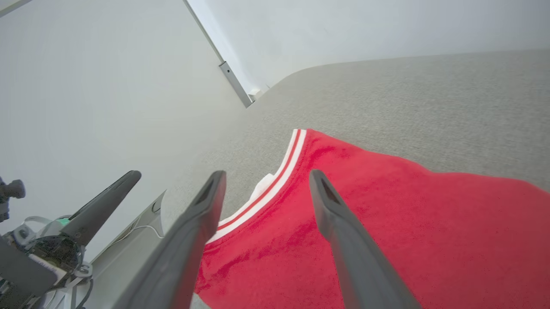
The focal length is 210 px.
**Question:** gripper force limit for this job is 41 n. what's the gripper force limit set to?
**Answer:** 41 n

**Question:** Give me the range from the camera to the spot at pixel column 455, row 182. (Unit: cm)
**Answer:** 14.7

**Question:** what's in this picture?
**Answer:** a red cloth with white stripes along one edge lies on a grey surface, with two dark gripper fingers in front of it.

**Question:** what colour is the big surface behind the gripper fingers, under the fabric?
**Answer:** it's a speckled grey.

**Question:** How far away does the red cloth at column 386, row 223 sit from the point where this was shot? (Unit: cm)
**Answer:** 15.3

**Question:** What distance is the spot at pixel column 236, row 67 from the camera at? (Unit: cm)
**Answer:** 109.5

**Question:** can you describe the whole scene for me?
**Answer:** two dark gripper fingers point towards a red piece of fabric with a white-striped edge, spread out on a speckled grey surface. behind it are plain pale walls or panels, and the view is tilted. on the left there's another dark finger-like part with some wires and mechanical bits.

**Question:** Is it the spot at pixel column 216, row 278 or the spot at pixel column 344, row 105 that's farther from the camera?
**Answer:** spot at pixel column 344, row 105

